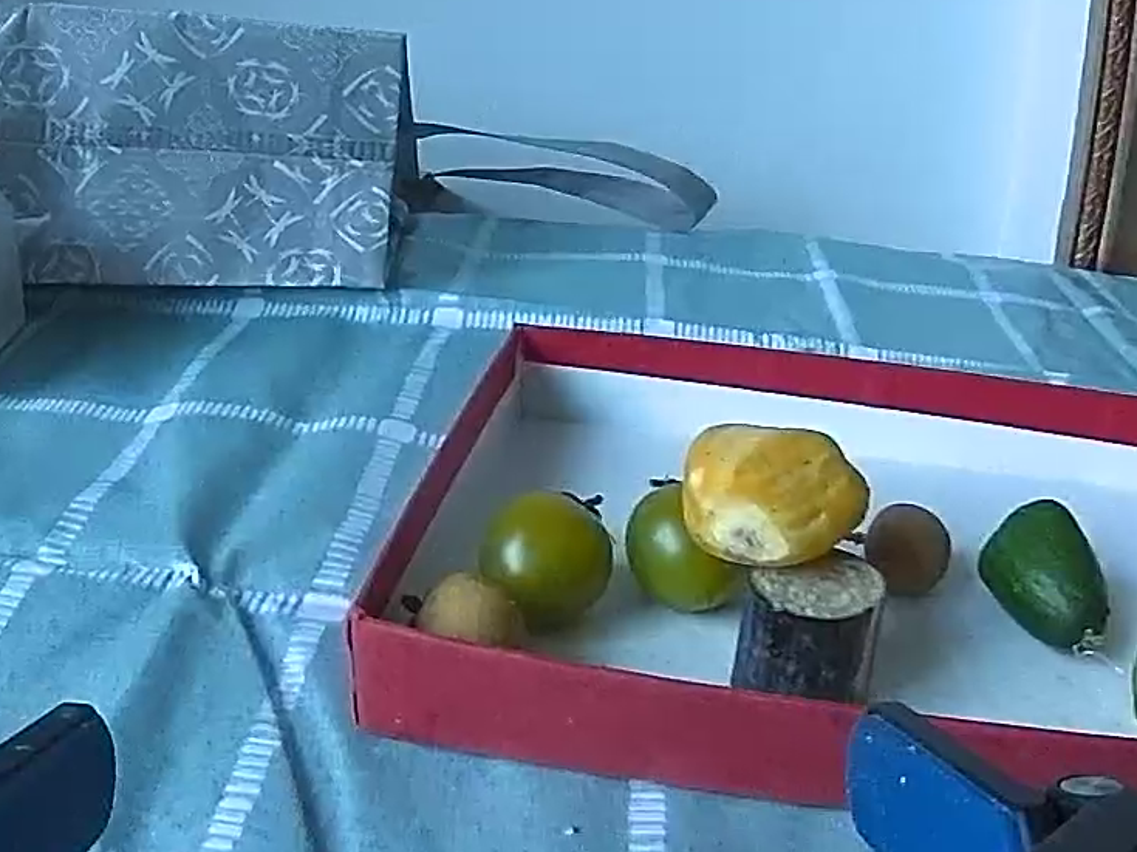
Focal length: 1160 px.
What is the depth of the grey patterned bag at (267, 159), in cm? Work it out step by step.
Physical size ~ 11.5 cm
Opposite edges: (261, 285), (275, 24)
Apparent size = sqrt((275 - 261)**2 + (285 - 24)**2) = 261 px
Distance = focal length * physical size / apparent size = 1160 * 11.5 / 261 = 51.1 cm
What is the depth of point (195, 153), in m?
0.501
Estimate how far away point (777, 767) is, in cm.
23.4
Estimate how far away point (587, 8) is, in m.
0.736
